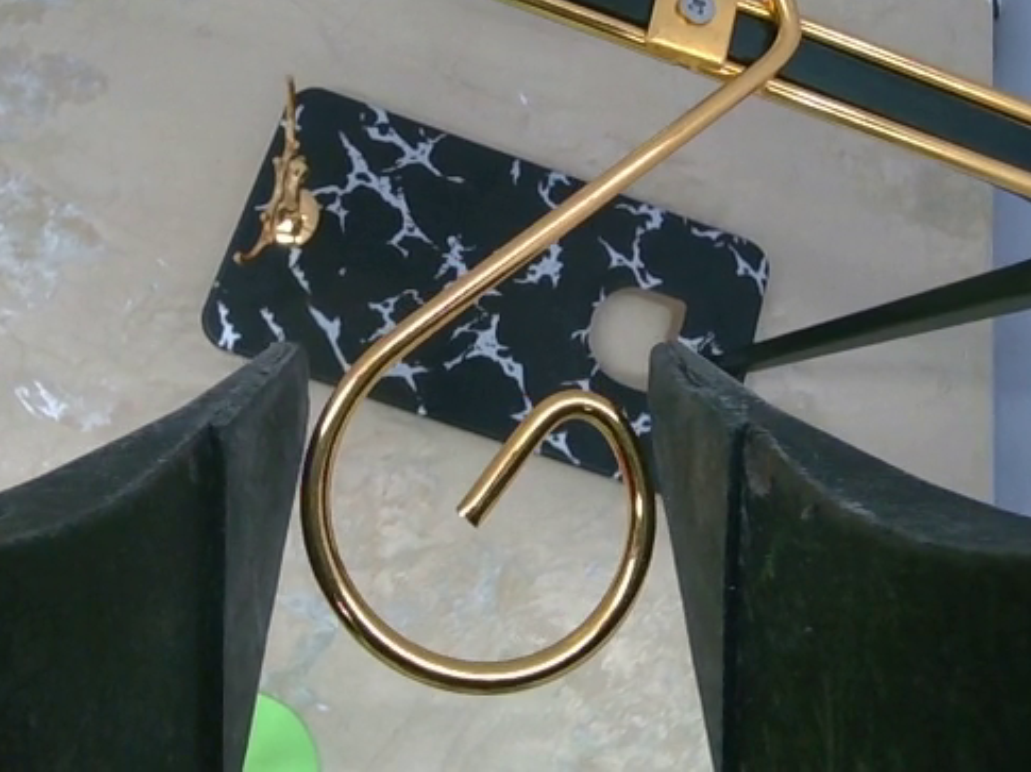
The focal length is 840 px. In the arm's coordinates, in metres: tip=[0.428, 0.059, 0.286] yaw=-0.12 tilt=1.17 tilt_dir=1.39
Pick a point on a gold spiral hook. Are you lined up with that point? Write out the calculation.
Gold spiral hook: pixel (419, 664)
Going straight down, the gripper lands at: (401, 451)
Gap right in the image ~ -0.009 m, after correcting for the viewing angle (in raw pixels, the point is right of the landing spot)
Gap up in the image ~ -0.047 m
Image right, in the arm's axes = (cos(yaw), sin(yaw)) = (cos(-0.12), sin(-0.12)) = (0.993, -0.120)
Image up, in the arm's axes = (-sin(yaw), cos(yaw)) = (0.120, 0.993)
Move = gap right * image right + gap up * image up = -0.009 * (0.993, -0.120) + (-0.047) * (0.120, 0.993) = (-0.015, -0.046) m
New position = tip + move = (0.428, 0.059) + (-0.015, -0.046) = (0.413, 0.013) m
Length of the move = sqrt((-0.015)**2 + (-0.046)**2) = 0.048 m
Lined up (within 0.02 m)? 0.048 >= 0.02, so no
